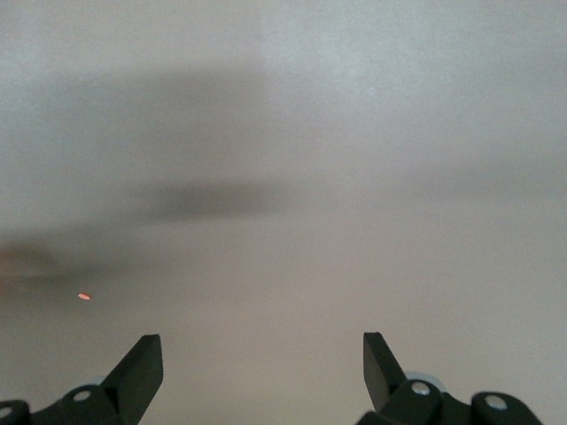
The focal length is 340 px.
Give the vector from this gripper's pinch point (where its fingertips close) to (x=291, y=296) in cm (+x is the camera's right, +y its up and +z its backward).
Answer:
(1.7, -4.2, -26.2)

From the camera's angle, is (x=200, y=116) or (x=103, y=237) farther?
(x=103, y=237)

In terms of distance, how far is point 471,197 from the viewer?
1.243 feet

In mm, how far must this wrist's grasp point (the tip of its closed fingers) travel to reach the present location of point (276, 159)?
228

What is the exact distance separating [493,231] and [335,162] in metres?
0.207

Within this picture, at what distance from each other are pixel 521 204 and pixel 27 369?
26.20 inches

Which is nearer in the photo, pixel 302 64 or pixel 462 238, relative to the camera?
pixel 302 64

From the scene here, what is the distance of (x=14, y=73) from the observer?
323 mm

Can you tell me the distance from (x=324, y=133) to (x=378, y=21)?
0.364 feet

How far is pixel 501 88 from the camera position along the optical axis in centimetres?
33.4

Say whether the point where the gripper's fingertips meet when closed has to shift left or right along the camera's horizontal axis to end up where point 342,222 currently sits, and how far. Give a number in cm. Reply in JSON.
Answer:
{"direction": "right", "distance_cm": 7.5}

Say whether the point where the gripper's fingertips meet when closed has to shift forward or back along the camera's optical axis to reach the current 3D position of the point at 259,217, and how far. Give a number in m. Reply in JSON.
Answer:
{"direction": "forward", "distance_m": 0.221}

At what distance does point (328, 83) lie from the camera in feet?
1.085

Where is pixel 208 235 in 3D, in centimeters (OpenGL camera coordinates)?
(-8.8, -2.5, -39.3)

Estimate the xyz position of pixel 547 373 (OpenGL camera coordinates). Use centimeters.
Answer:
(37.2, -22.7, -48.4)

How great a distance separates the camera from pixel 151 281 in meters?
0.415

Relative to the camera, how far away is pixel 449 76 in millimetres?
330

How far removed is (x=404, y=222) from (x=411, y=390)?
0.305 m

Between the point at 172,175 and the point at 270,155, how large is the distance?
0.351ft

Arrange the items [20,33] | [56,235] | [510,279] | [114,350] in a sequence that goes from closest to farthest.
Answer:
[20,33] < [56,235] < [510,279] < [114,350]

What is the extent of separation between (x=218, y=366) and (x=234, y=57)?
389 mm

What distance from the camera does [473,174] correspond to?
0.368 metres

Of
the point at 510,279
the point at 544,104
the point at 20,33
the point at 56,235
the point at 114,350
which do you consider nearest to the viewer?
the point at 20,33

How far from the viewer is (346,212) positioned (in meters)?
0.383

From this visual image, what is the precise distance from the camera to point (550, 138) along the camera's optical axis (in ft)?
1.161

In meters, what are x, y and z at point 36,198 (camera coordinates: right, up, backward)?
(-0.273, 0.017, -0.372)

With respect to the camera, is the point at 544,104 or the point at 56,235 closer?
the point at 544,104
